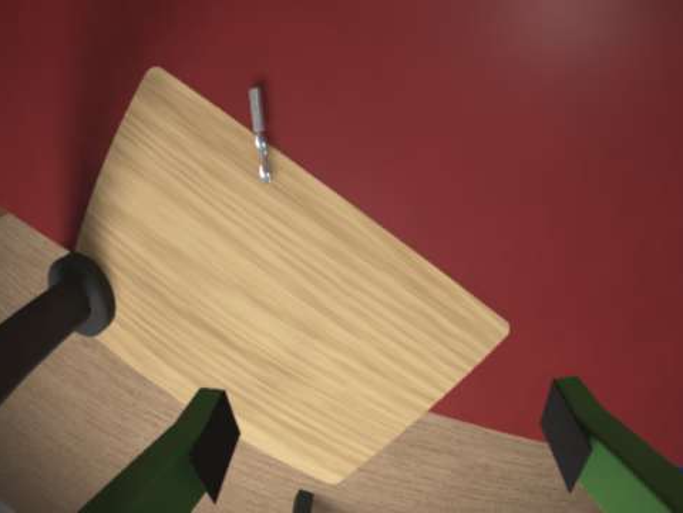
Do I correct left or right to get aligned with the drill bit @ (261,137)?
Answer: I'd say left.
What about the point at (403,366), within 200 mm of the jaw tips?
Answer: no
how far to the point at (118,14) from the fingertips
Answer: approx 363 mm
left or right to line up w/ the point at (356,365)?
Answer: Left for the point at (356,365).
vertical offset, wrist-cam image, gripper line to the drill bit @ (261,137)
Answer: That's 67 mm up, gripper frame.
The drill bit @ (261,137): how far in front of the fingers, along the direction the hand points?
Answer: 196 mm or so.
